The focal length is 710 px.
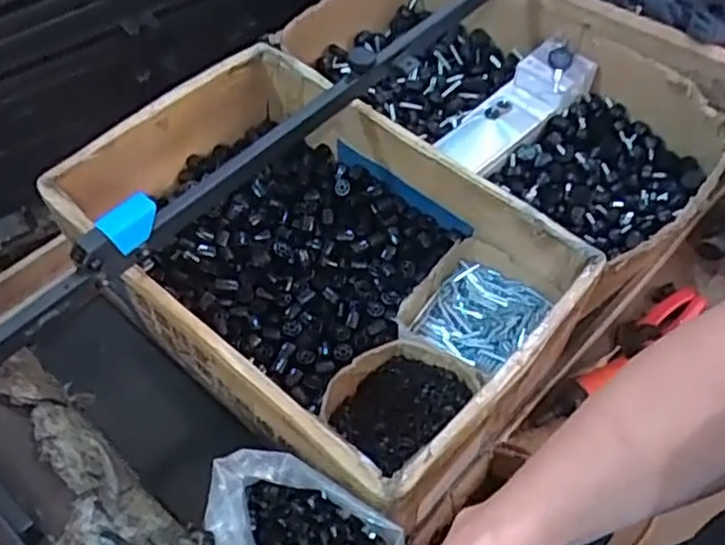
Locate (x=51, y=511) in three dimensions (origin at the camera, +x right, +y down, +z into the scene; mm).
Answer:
(-248, 191, 564)

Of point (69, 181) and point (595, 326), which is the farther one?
point (595, 326)

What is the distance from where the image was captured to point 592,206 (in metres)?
0.944

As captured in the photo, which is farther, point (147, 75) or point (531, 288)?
point (147, 75)

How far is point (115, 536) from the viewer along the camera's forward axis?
55.4 cm

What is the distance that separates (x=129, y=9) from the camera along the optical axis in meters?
1.573

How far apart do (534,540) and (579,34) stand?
0.762 meters

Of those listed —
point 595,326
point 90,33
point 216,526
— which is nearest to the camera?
point 216,526

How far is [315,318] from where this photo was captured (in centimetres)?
82.4

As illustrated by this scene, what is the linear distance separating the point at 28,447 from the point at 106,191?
34.9 centimetres

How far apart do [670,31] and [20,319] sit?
0.836 metres

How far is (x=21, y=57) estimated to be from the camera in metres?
1.510

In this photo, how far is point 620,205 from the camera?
0.935 m

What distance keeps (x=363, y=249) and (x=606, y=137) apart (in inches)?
15.53

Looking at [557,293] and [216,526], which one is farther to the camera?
[557,293]

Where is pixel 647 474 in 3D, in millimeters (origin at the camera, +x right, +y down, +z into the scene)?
(171, 121, 424)

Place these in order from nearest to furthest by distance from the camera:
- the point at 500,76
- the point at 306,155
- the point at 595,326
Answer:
the point at 595,326 → the point at 306,155 → the point at 500,76

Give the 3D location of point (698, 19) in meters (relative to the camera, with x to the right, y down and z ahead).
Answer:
(0.422, -0.318, 0.887)

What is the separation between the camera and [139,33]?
161.0 cm

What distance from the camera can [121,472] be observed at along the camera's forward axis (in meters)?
0.605

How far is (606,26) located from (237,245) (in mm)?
582

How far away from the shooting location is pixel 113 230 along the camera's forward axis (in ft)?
2.121

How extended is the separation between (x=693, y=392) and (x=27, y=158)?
1.609 m
